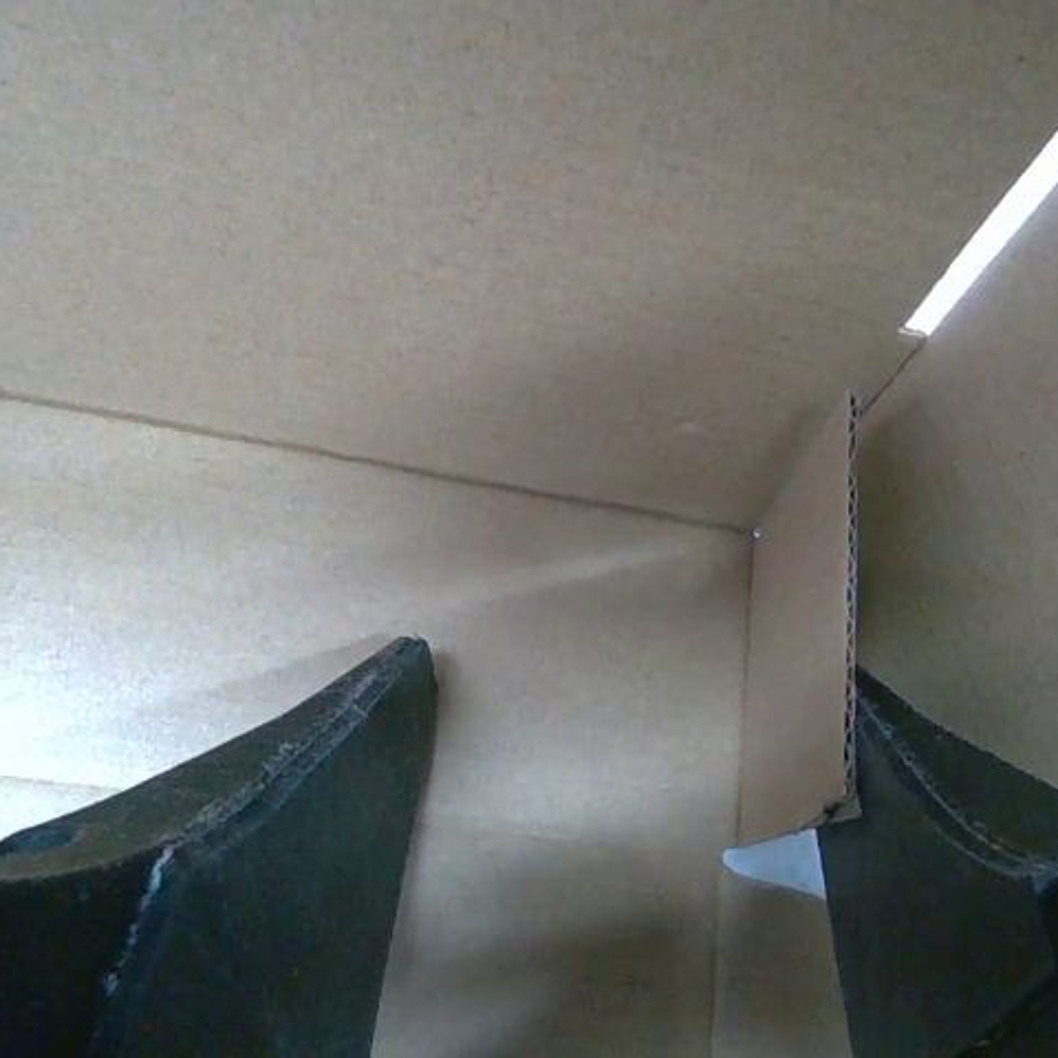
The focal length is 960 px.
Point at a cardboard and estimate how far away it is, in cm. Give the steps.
Position in the image: (803, 596)
Edge pixels: (793, 829), (812, 435)
Apparent size = √((812 − 793)² + (829 − 435)²) = 394 px
Real size ≈ 5.7 cm
Distance from the camera = focal length × real size ÷ apparent size = 960 × 5.7 ÷ 394 = 13.9 cm
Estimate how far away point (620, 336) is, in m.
0.124
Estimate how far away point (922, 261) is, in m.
0.109
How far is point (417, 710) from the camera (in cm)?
13.7
